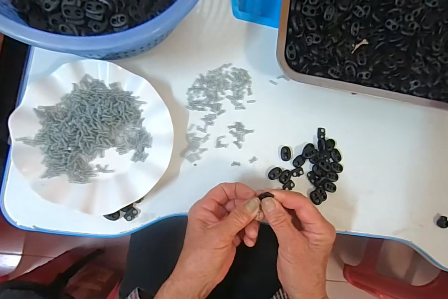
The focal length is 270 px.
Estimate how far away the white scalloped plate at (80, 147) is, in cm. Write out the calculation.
Opposite edges: (9, 137), (173, 137)
Physical span: about 20.3 cm
Span in pixels = 173 - 9 = 164 px
Depth = focal length * physical span / span in pixels = 270 * 20.3 / 164 = 33.4 cm
